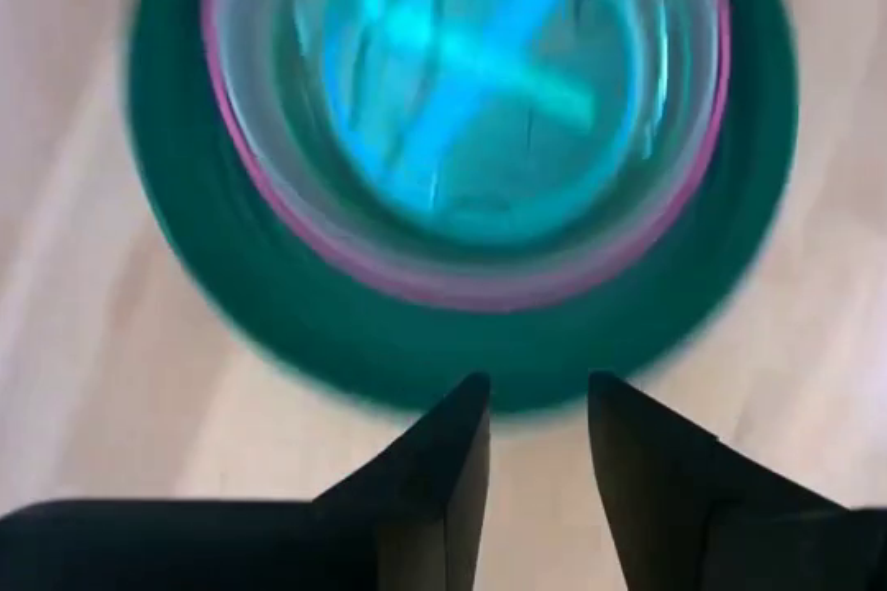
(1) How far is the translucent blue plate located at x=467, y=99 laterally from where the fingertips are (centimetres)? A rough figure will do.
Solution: 2 cm to the left.
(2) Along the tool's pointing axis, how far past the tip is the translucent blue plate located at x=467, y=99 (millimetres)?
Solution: 123 mm.
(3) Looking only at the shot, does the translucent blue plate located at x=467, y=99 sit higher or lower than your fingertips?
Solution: Higher.
